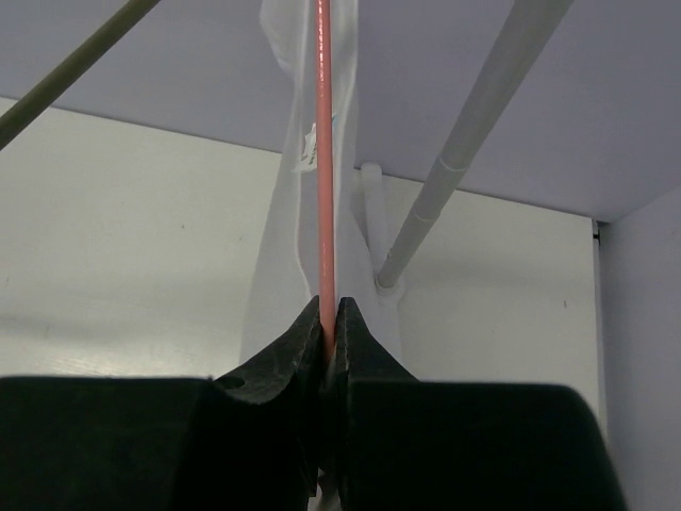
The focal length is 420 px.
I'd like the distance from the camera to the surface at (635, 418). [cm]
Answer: 54.3 cm
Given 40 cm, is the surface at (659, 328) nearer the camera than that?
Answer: No
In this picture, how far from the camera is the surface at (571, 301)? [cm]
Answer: 61.4 cm
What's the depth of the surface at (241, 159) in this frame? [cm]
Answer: 63.0 cm
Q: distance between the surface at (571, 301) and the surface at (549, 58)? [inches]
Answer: 14.0 in
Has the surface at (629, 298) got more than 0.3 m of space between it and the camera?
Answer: Yes
